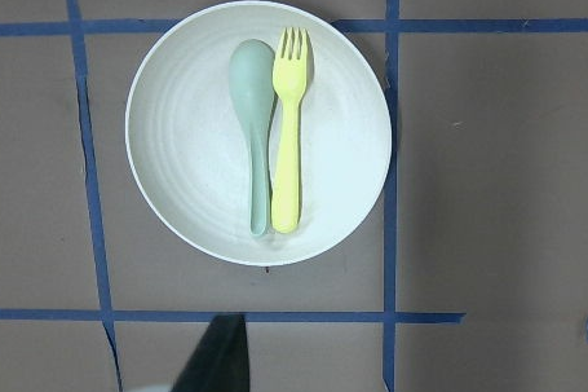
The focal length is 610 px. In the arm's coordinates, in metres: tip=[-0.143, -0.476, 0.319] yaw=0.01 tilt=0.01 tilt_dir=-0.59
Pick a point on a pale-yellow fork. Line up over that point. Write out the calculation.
Pale-yellow fork: at (286, 131)
Where the gripper would land: (406, 144)
Gap right in the picture ≈ -0.092 m
Gap up in the picture ≈ 0.014 m
Picture right, in the arm's axes = (cos(yaw), sin(yaw)) = (cos(0.01), sin(0.01)) = (1.000, 0.010)
Picture up, in the arm's axes = (-sin(yaw), cos(yaw)) = (-0.010, 1.000)
Move = gap right * picture right + gap up * picture up = -0.092 * (1.000, 0.010) + 0.014 * (-0.010, 1.000) = (-0.092, 0.013) m
New position = tip + move = (-0.143, -0.476) + (-0.092, 0.013) = (-0.235, -0.463) m
Length of the move = sqrt((-0.092)^2 + 0.013^2) = 0.093 m
Lined up before moving (within 0.02 m)? 0.093 >= 0.02, so no
